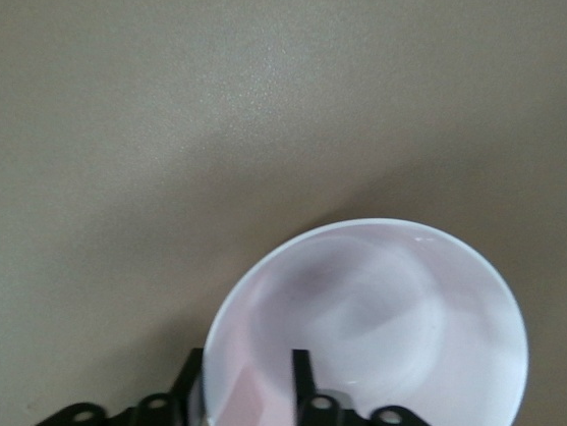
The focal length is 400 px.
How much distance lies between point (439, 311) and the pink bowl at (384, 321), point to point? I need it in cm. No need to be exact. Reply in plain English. That's roughly 2 cm.
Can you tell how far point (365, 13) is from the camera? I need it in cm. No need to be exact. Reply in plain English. Estimated at 15 cm.
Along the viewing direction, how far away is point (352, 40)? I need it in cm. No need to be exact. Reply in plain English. Maybe 15 cm.
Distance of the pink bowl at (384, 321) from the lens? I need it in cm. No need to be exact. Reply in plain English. About 16 cm.
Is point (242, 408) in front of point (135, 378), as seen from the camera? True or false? True.
